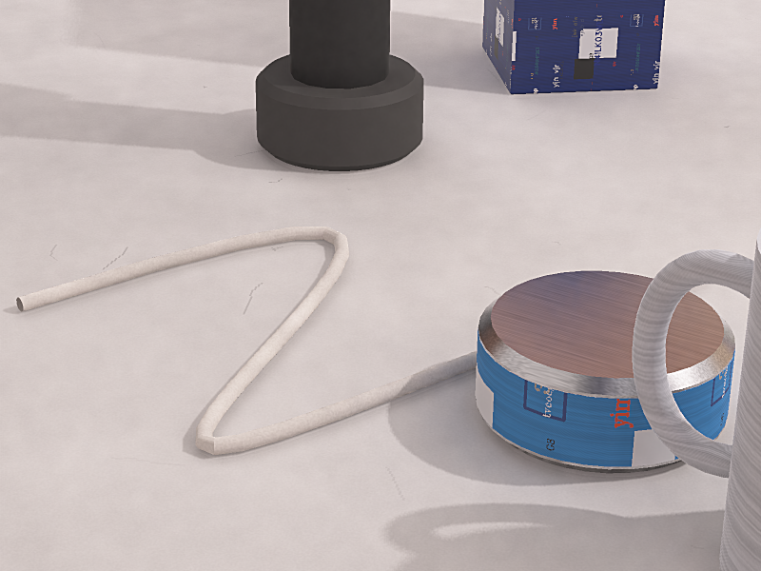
distance from the point at (497, 424) to the can at (585, 372) is roughly 1.6 inches
The camera is separated from the can at (585, 372) by 21.0 inches.
The camera is separated from the point at (201, 310) by 25.4 inches.
The depth of the point at (609, 294) is 22.9 inches.
In camera coordinates, the point at (368, 7) has a depth of 29.6 inches.
The scene depth at the point at (501, 439) is 22.2 inches.
The point at (595, 453) and the point at (501, 439) sit about 1.5 inches from each other.
The distance between the lens and the point at (595, 453) is 21.2 inches.
